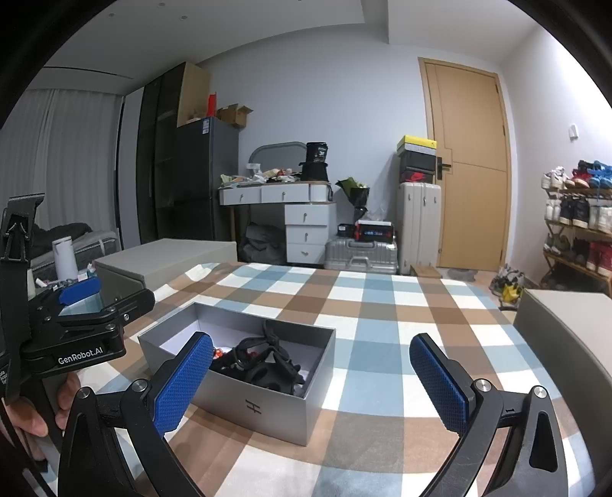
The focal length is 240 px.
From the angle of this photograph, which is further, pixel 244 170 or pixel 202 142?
pixel 244 170

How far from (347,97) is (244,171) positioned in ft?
4.139

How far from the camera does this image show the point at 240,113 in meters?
1.942

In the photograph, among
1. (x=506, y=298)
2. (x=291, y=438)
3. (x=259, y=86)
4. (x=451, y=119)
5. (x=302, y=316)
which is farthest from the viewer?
(x=259, y=86)

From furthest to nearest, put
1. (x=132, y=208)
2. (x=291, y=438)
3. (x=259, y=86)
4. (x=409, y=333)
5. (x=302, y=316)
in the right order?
(x=132, y=208), (x=259, y=86), (x=302, y=316), (x=409, y=333), (x=291, y=438)

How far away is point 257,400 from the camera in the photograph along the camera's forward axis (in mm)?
146

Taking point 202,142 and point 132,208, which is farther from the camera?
point 132,208

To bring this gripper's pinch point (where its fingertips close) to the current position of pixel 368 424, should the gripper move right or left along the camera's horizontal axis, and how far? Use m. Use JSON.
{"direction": "right", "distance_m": 0.048}

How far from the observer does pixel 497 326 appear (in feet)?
0.971

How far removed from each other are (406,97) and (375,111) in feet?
1.114

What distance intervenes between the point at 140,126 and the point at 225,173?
150.4cm

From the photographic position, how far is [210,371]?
5.98 inches

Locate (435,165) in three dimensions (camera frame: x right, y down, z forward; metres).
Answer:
(0.895, -0.733, 1.441)

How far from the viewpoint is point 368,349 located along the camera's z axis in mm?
283

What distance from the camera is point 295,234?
1.801m

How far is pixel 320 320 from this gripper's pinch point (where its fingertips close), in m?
0.233

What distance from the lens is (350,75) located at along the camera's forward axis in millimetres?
1677

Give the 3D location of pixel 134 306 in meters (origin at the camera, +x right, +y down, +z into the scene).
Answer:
(-0.129, 0.029, 0.134)

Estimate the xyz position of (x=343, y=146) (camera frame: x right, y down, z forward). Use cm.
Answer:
(27.8, -106.9, 191.3)

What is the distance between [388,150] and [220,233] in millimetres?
1680

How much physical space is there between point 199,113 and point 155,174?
0.832 metres

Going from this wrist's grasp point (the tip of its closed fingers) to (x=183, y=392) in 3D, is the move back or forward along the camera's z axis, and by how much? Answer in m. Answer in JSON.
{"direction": "back", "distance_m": 0.057}

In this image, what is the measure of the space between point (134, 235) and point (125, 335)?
2.898 metres

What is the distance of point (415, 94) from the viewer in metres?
1.583

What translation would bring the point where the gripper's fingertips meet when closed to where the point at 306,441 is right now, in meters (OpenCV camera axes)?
(-0.006, 0.102, 0.019)

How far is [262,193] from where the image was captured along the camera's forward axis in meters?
1.747

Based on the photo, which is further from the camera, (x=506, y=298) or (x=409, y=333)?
(x=506, y=298)
